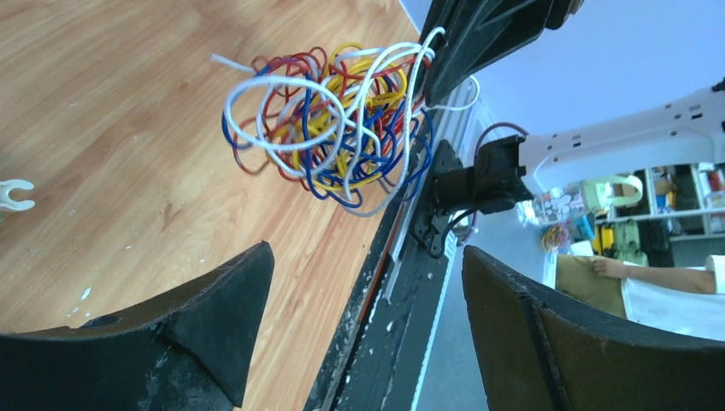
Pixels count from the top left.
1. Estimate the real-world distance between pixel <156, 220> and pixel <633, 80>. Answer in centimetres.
Around 77.1 centimetres.
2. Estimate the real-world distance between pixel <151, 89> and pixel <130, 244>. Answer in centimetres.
Around 12.3 centimetres.
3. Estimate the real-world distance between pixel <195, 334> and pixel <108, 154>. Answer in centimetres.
Around 24.2 centimetres.
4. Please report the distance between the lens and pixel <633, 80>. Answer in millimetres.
Around 652 millimetres.
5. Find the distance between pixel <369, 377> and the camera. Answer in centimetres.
Around 41.4 centimetres.
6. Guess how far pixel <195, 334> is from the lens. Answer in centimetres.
Around 8.2 centimetres.
